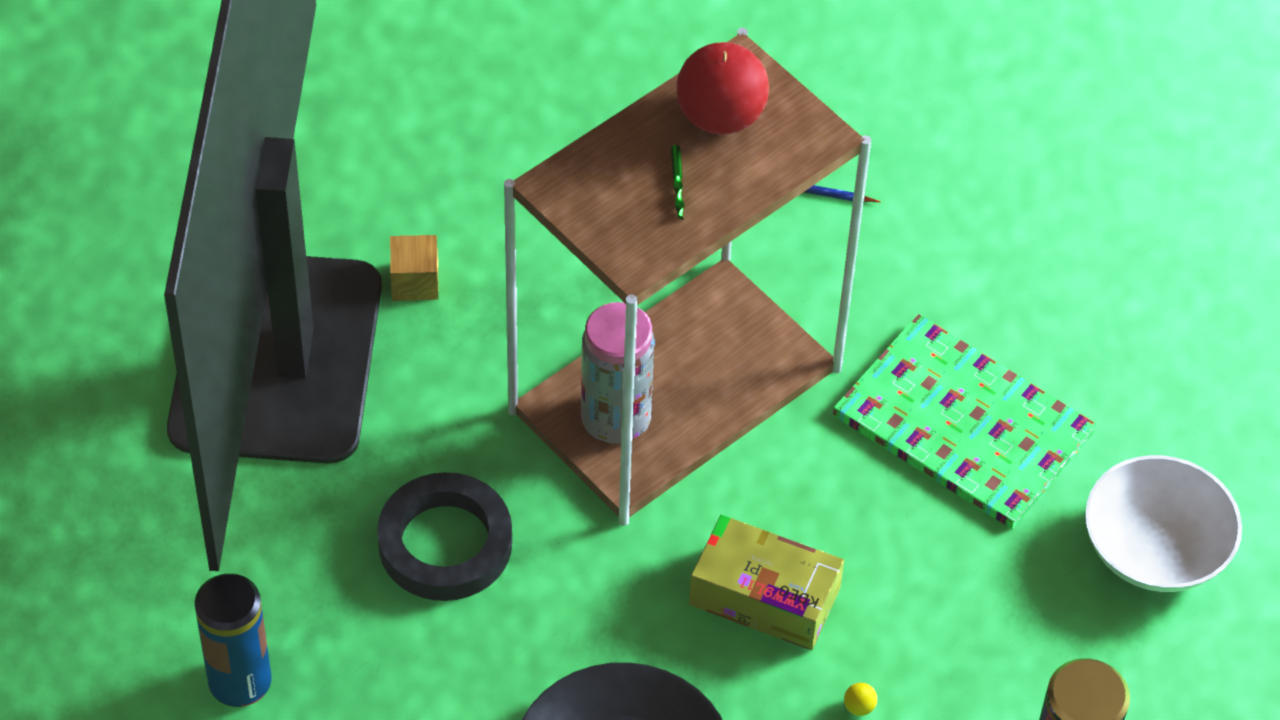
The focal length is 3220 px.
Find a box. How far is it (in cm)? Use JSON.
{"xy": [766, 582], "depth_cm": 270.3}
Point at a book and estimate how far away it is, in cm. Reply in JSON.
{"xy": [965, 420], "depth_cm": 284.7}
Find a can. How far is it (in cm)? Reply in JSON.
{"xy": [233, 639], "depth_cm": 258.4}
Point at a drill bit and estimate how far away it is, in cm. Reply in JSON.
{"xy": [677, 179], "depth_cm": 258.8}
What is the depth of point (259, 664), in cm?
263.8
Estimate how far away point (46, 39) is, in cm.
309.3
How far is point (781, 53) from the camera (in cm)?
310.5
